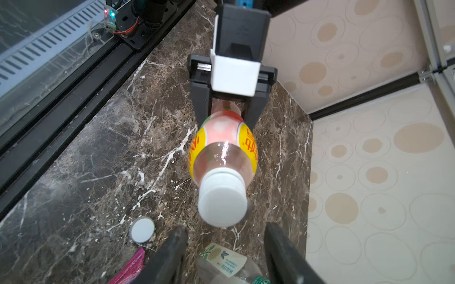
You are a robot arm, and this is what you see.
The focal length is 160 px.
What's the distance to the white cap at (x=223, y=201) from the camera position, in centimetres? 9.4
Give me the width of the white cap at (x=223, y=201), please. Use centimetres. 2.8
